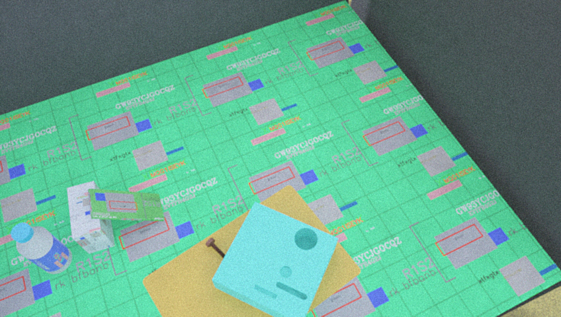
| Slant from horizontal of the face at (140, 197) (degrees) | 40° |
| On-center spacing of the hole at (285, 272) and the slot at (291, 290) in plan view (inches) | 1.3 inches |
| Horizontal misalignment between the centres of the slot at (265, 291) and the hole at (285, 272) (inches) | 1.9 inches |
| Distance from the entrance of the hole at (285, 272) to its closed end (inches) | 0.3 inches |
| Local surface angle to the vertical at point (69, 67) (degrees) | 0° |
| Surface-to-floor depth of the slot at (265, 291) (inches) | 0.2 inches |
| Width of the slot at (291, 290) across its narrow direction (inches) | 0.4 inches |
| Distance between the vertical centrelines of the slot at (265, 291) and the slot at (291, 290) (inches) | 1.7 inches |
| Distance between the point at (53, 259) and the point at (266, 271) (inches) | 14.8 inches |
